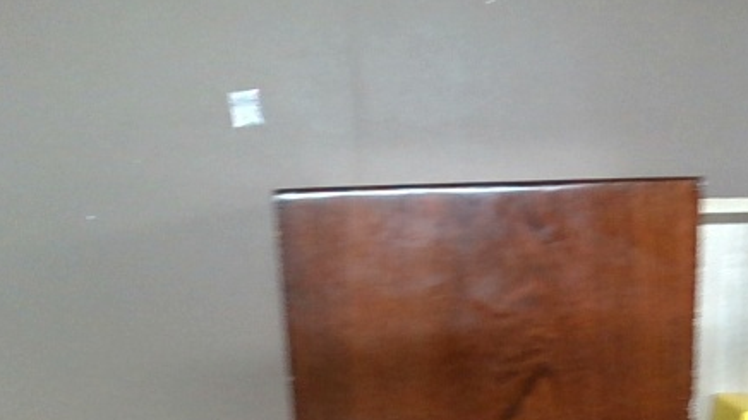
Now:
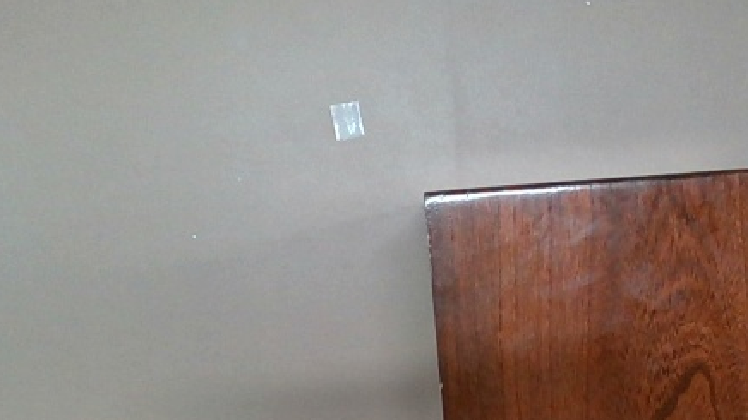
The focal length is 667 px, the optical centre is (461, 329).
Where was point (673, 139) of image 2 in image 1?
[571, 141]
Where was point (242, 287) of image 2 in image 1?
[138, 269]
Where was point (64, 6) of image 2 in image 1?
out of view
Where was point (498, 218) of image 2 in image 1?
[345, 218]
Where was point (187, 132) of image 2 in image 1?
[84, 112]
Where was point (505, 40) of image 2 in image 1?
[406, 34]
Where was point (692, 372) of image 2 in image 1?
[538, 375]
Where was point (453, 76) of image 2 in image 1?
[353, 68]
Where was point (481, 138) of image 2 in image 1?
[379, 131]
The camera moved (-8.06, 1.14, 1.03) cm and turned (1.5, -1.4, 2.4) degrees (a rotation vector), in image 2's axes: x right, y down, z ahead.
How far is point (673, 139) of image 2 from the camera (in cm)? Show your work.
In image 1: (571, 141)
Lens distortion: small
With the camera's turn undone = (571, 141) rotated by (-1.5, 1.4, -2.4) degrees = (579, 154)
Parallax in x = 579 − 673 = -94 px
Pixels from centre = 579 − 461 = 118 px
Depth = (focal length × move right − pixels from centre × move ahead) / parallax = (667 × (-8.06) − 118 × 1.03) / (-94) = (-5376.02 − 121.54) / (-94) = -5497.56 / (-94) = 58.5 cm
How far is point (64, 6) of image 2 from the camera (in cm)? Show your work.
In image 1: out of view, so can't triangulate
Depth ≈ 53.9 cm
